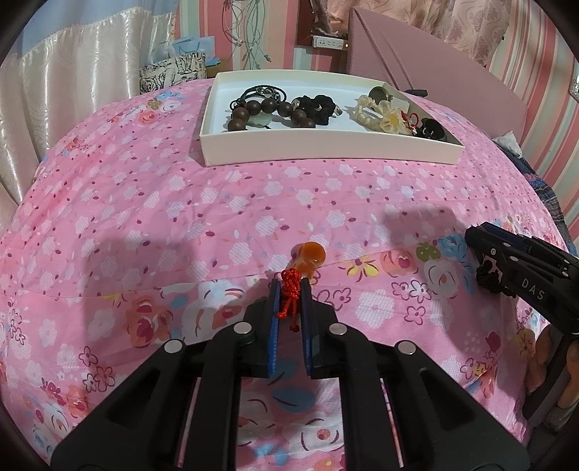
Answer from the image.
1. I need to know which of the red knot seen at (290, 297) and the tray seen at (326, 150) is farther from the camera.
The tray
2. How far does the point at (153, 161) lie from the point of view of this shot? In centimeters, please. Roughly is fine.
19 centimeters
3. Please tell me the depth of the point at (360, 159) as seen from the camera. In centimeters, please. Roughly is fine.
22 centimeters
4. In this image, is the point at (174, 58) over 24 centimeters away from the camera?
Yes
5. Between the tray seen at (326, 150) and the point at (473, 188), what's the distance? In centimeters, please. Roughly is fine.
22 centimeters
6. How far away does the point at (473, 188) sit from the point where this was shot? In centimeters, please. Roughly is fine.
22 centimeters
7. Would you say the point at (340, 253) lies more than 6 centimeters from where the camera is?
Yes
